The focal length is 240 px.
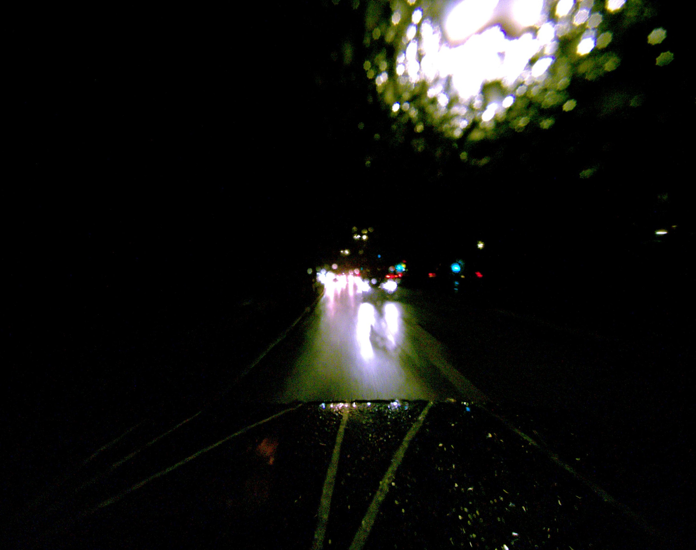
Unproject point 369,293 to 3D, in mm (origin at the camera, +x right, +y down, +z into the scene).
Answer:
(1252, 960, 14981)

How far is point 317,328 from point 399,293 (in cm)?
1166

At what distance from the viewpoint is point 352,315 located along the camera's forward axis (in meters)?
9.53

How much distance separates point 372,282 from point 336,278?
30798 millimetres

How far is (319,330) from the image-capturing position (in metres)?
7.34

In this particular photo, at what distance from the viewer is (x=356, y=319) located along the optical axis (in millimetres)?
8737

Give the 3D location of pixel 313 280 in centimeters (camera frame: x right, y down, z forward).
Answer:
(-346, 23, 2354)

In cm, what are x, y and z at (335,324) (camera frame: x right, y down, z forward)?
(-47, 154, 807)

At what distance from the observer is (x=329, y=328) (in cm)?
741

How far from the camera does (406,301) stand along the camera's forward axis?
1337 centimetres

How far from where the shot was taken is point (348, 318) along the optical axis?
8909 millimetres

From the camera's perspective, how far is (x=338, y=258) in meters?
69.6

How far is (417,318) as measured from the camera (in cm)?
864

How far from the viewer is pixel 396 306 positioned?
11954 mm
